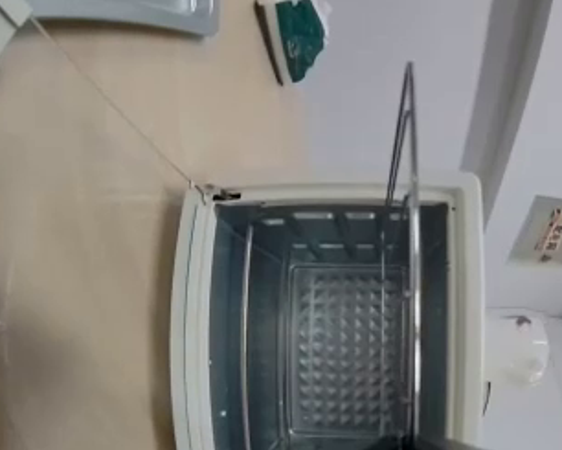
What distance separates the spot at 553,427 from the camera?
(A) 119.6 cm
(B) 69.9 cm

(B)

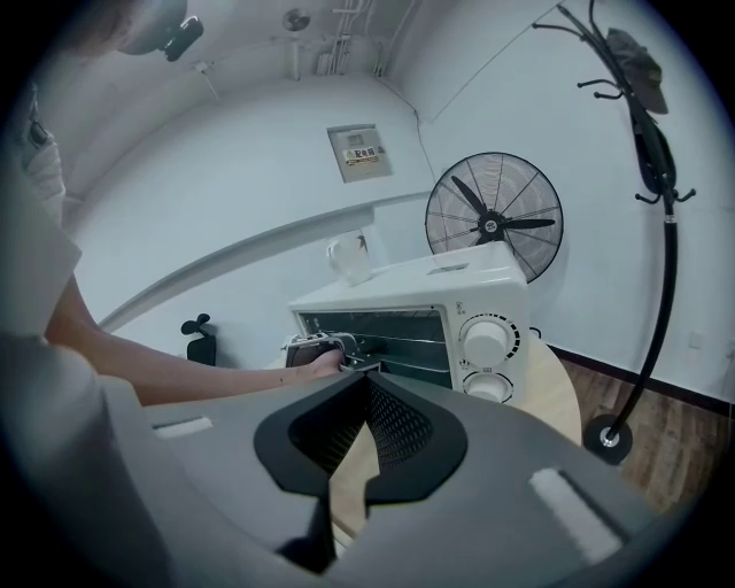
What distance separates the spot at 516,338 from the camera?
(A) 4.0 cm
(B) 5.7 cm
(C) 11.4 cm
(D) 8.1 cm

(C)

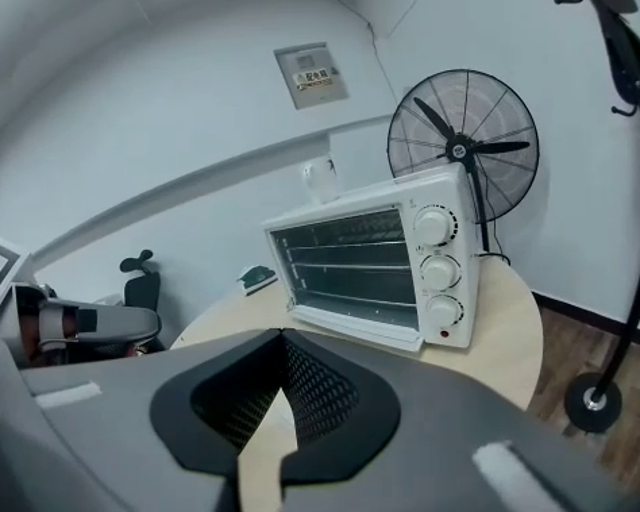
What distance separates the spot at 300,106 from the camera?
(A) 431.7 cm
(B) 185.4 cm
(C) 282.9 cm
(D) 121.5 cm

(D)

